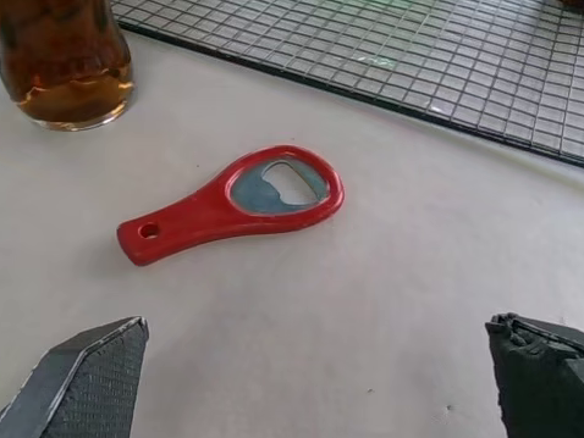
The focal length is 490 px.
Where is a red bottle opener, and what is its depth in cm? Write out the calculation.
Location: (235, 205)
Edges: (117, 230), (337, 175)
Size in the image = √((337 − 117)² + (230 − 175)²) = 227 px
Actual size ≈ 8.7 cm
Depth = focal length × actual size ÷ size in the image = 490 × 8.7 ÷ 227 = 18.8 cm
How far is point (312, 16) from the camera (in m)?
0.276
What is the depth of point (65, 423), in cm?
6.6
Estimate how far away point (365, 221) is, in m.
0.183
